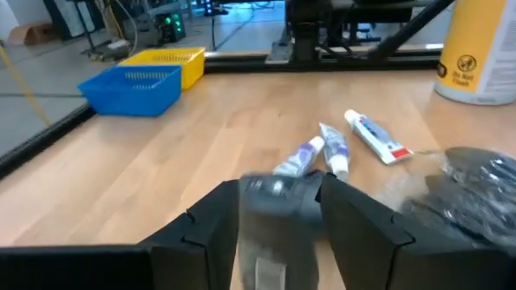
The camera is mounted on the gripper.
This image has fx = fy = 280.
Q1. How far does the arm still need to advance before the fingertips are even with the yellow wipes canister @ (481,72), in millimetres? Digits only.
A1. 288

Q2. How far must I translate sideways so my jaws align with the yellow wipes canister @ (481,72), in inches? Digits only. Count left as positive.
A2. -11.8

